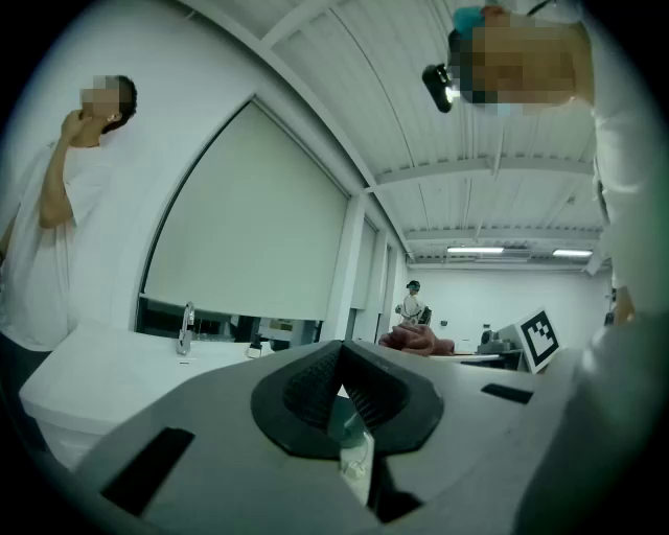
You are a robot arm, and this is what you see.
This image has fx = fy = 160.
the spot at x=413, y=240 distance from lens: 10 feet
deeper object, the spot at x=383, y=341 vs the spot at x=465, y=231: the spot at x=465, y=231
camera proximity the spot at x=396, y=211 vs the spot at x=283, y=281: the spot at x=283, y=281
